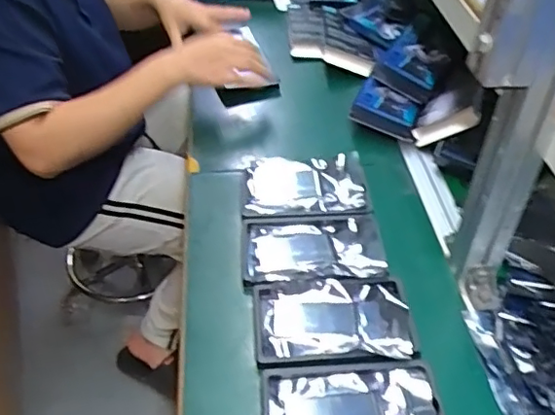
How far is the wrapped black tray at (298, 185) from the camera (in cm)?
70.9
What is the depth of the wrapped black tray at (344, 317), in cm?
56.5
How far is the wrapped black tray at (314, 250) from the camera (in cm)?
63.7
